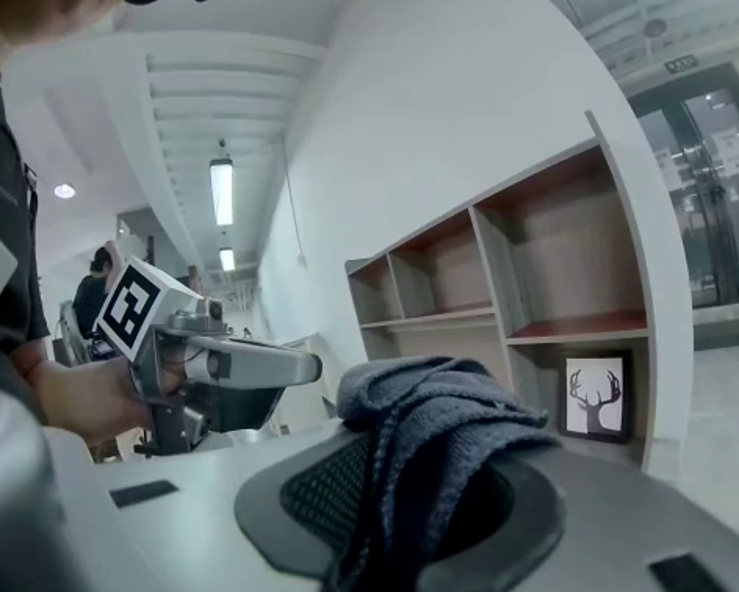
| cloth in view | Yes. |
| Distance (the spot at pixel (625, 251), the spot at pixel (249, 314)) | 178.6 inches. |
| depth at the spot at pixel (313, 237) | 63.8 inches. |
